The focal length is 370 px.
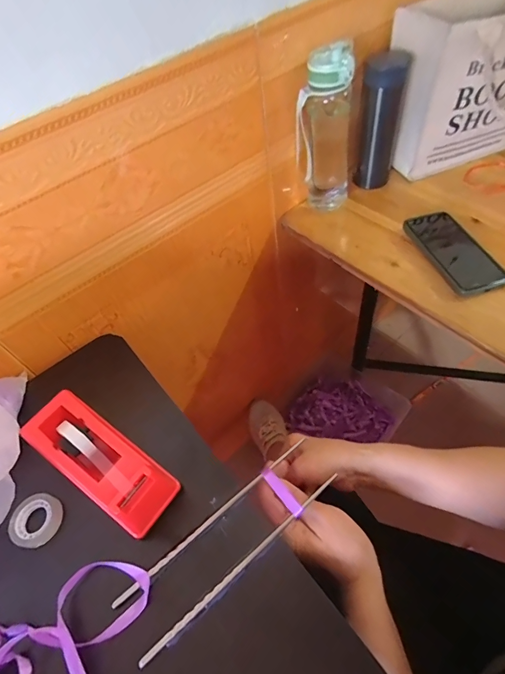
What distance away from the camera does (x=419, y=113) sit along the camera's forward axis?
2.010 ft

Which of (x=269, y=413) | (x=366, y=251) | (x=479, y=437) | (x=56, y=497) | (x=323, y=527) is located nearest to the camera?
(x=323, y=527)

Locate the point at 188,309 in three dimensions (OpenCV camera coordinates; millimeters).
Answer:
(-115, -49, 656)

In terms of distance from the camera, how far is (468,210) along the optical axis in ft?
1.99

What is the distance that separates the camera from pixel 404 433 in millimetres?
1254

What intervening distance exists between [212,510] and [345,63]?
1.842 feet

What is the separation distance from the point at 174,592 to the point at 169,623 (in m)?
0.02

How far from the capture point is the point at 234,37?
437mm

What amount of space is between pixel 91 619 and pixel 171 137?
1.719 feet

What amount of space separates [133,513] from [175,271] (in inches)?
14.26

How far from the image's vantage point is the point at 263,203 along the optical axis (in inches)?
23.98

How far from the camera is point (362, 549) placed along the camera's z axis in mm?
349

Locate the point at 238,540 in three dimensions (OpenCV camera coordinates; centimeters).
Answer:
(-1.3, 19.2, 35.0)

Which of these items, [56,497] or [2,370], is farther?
[2,370]

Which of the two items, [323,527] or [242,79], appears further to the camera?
[242,79]

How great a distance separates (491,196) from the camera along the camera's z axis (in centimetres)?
61.9

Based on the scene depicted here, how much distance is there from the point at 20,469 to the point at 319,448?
31.8cm

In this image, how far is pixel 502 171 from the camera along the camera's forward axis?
655 mm

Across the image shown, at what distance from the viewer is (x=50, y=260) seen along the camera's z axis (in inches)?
17.14

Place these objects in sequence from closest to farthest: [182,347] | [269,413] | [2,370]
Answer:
[2,370] → [182,347] → [269,413]

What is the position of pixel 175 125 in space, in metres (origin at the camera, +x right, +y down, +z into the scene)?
(-0.094, -0.259, 0.450)

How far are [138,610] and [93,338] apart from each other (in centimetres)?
34.8

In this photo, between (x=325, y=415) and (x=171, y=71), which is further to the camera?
(x=325, y=415)
